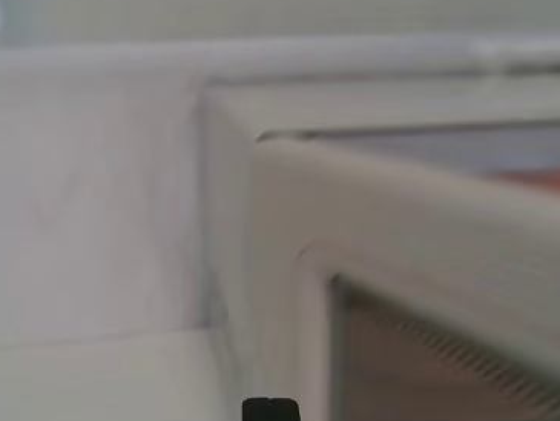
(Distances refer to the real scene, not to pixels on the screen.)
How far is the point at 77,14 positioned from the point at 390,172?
19.96 inches

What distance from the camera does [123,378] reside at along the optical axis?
1.838 ft

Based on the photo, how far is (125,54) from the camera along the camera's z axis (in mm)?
545

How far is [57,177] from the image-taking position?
1.851ft

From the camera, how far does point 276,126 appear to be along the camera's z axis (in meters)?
0.325

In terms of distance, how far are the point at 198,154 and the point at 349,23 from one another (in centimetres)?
26.0

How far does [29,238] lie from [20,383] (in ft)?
0.444

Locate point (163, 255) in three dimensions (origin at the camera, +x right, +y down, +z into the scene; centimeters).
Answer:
(-12.0, 4.6, 62.0)

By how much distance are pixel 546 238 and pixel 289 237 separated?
13.7cm

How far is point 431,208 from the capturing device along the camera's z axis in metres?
0.230

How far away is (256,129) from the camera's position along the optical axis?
1.055 feet

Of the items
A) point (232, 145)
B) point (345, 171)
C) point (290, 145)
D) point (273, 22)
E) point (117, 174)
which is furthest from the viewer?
point (273, 22)

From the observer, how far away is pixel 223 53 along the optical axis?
570 mm

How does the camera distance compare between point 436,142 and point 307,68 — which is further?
point 307,68

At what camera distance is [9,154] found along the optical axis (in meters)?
0.545

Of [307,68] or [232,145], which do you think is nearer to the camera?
[232,145]

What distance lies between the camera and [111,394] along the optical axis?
0.536 meters

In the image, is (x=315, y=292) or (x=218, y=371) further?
(x=218, y=371)

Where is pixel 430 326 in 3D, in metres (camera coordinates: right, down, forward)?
(0.061, 0.047, 0.253)

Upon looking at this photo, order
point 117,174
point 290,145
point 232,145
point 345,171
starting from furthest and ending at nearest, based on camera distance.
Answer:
point 117,174 > point 232,145 > point 290,145 > point 345,171

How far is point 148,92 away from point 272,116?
0.231 meters

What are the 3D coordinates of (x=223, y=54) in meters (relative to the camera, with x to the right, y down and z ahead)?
(-0.054, -0.147, 0.570)

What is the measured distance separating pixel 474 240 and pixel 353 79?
0.406m
